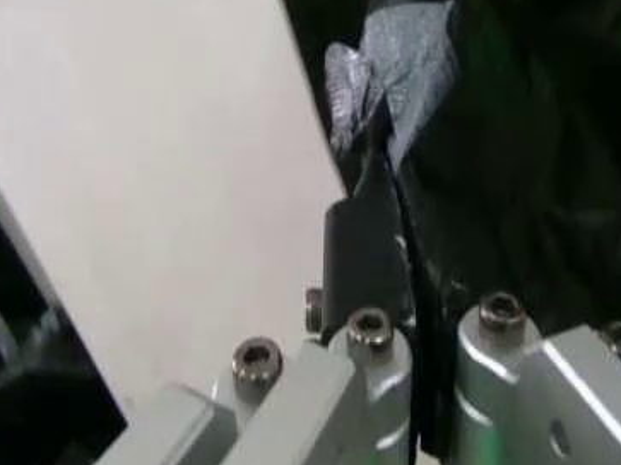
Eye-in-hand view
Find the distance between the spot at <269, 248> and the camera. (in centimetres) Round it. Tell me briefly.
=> Relative to the camera, the spot at <269, 248> sits at a depth of 56 centimetres.
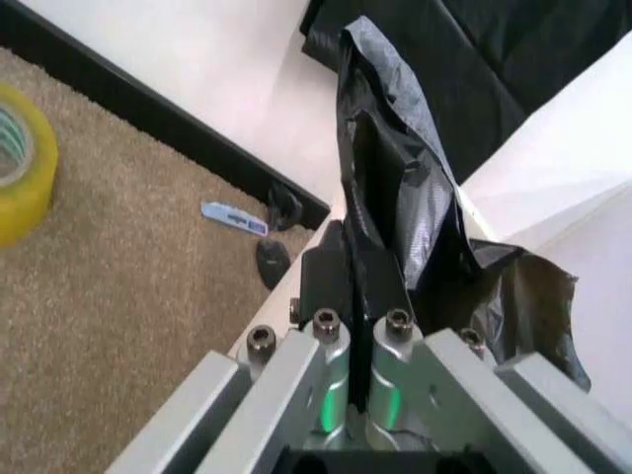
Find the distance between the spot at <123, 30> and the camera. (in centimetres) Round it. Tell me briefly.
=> Relative to the camera, the spot at <123, 30> sits at a depth of 36 centimetres.
